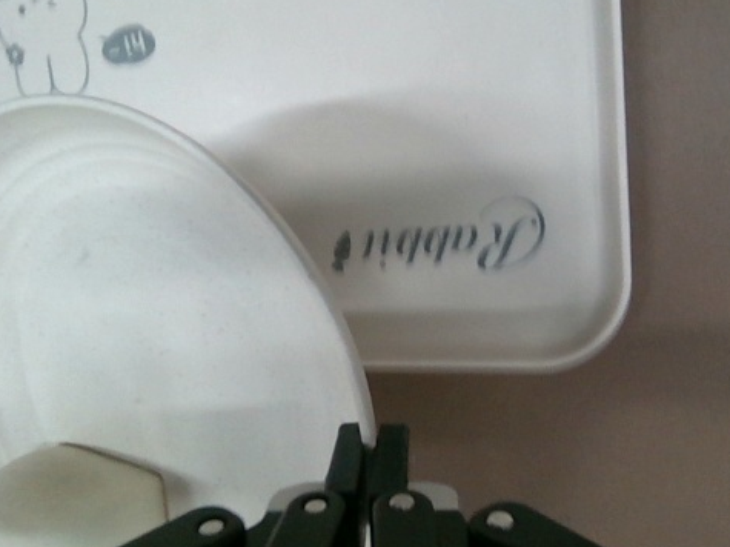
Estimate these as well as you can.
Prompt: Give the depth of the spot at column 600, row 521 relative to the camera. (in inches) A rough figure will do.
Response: 9 inches

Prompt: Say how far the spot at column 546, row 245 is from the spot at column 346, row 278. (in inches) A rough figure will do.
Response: 3 inches

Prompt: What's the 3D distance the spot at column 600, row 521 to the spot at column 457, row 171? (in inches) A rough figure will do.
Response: 6 inches

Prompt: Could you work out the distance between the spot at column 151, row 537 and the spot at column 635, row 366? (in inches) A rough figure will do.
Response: 7 inches

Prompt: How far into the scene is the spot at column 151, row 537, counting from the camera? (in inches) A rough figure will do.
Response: 4 inches

